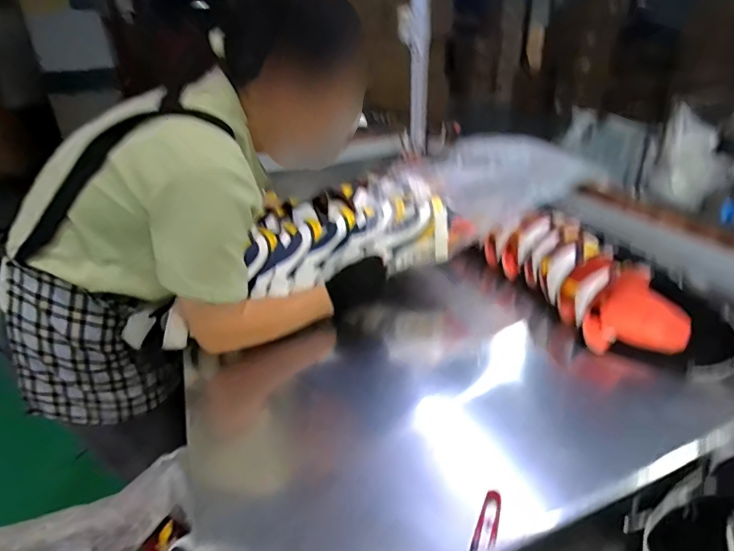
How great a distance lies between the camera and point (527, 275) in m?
0.894

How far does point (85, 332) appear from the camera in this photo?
0.704 m

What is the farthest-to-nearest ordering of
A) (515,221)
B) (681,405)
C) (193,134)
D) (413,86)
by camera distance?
1. (413,86)
2. (515,221)
3. (681,405)
4. (193,134)

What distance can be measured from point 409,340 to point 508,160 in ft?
1.501

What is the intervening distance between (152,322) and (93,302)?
0.327 feet

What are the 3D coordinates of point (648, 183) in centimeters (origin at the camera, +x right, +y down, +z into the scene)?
(143.9, -46.8, 229.5)

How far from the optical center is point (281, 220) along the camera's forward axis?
0.951 meters

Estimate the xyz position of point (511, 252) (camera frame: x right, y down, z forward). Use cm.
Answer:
(30.2, -4.7, 94.3)

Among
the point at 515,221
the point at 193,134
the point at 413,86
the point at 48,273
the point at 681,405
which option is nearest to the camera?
the point at 193,134

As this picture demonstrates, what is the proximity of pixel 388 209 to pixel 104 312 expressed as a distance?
51.8 centimetres

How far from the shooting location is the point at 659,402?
2.499 ft

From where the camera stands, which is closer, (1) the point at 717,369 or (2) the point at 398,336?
(1) the point at 717,369

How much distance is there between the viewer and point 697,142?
6.932 ft

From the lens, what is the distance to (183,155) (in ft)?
1.929

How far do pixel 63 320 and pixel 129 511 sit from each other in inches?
15.06

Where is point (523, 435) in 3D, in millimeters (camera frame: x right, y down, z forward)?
(306, 314, 882)

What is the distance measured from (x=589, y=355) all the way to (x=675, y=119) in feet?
6.510

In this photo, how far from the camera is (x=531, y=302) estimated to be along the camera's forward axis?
91.9 cm

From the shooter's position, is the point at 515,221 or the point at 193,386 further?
the point at 515,221

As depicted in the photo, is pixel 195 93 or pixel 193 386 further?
pixel 193 386

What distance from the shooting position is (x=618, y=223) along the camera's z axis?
0.920 metres

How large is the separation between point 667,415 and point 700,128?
1.935 m

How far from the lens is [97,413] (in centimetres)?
78.1
